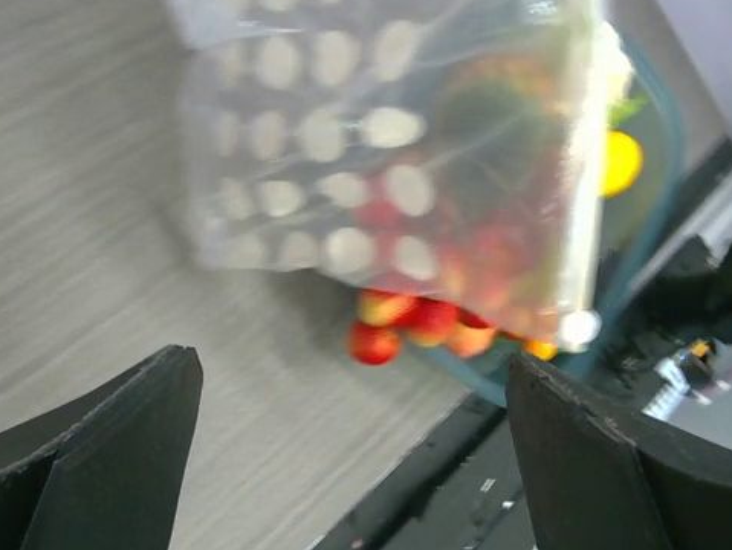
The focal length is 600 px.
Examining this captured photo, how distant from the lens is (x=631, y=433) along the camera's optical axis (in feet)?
0.294

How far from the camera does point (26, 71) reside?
1.376ft

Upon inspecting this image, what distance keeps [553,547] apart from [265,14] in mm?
272

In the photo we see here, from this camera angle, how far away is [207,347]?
441 millimetres

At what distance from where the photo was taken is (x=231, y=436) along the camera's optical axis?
0.439 meters

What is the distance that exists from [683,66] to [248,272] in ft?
1.939

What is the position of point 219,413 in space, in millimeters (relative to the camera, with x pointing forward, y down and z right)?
(438, 102, -108)

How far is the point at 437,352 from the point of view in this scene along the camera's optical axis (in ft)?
1.677

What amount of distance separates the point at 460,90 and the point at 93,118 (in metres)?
0.291

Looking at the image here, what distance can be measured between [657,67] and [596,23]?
0.553 m

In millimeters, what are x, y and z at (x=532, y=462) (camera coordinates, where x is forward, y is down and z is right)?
(124, 39, 35)

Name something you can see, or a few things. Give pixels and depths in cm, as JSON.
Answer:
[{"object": "bag", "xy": [378, 115], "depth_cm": 29.1}]

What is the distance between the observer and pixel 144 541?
0.356 feet

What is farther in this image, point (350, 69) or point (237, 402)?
point (237, 402)

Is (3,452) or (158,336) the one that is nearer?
(3,452)

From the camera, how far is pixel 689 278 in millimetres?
584

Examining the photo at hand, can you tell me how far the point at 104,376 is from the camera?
41.0 centimetres

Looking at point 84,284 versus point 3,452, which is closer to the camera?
point 3,452
